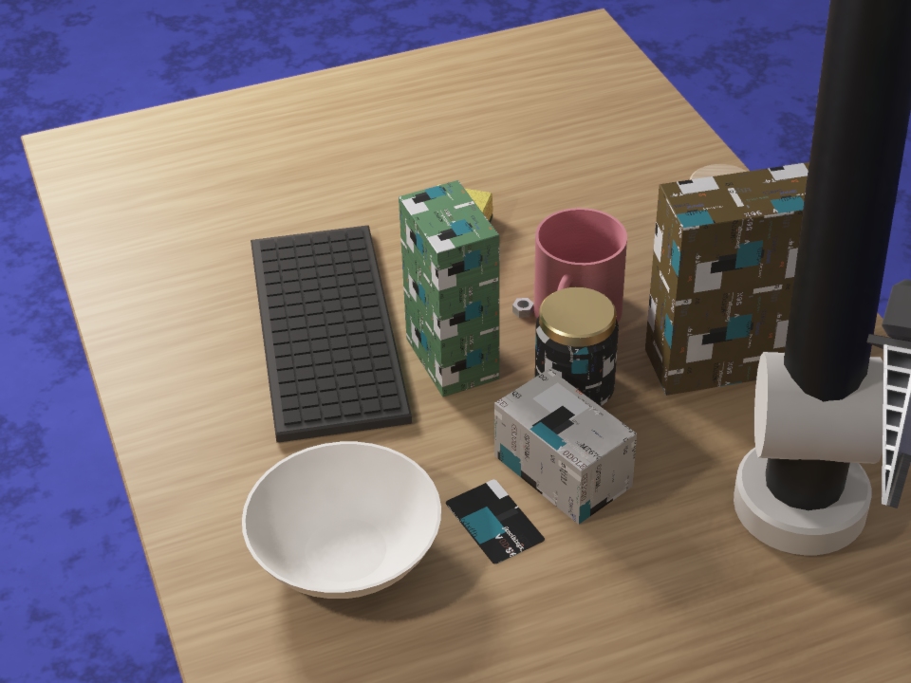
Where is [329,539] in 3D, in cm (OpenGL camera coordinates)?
(-11.1, -17.5, -135.2)

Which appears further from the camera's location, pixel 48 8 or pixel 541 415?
pixel 48 8

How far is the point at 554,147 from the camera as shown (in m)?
1.794

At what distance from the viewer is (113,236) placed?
1686 millimetres

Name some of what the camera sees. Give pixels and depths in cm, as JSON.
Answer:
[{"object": "jar", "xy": [579, 341], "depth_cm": 140.3}, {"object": "keyboard", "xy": [327, 335], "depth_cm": 153.7}]

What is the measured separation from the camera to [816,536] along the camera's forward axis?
1.311 metres

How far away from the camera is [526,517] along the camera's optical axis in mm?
1370

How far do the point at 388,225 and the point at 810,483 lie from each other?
0.597m

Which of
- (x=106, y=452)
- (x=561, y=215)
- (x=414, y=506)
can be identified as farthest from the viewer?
(x=106, y=452)

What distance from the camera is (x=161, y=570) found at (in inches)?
52.55

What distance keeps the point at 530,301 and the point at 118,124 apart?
1.969 feet

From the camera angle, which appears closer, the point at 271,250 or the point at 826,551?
the point at 826,551

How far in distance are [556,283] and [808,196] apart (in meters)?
0.374

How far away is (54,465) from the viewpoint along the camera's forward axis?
7.721ft

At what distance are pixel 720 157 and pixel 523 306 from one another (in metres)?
0.352

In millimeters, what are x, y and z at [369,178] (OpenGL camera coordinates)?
(-99, 187, -1756)

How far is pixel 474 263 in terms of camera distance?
1.392 metres

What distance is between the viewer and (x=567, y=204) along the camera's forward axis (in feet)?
5.619
